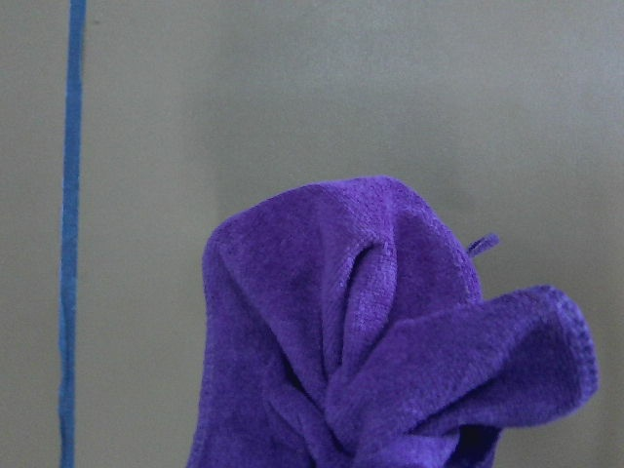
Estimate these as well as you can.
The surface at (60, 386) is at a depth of 25.7cm.
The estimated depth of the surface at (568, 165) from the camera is 24.4cm.
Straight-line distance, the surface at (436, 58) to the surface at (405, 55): 1.7cm.
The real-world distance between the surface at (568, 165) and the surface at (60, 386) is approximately 30.9cm.
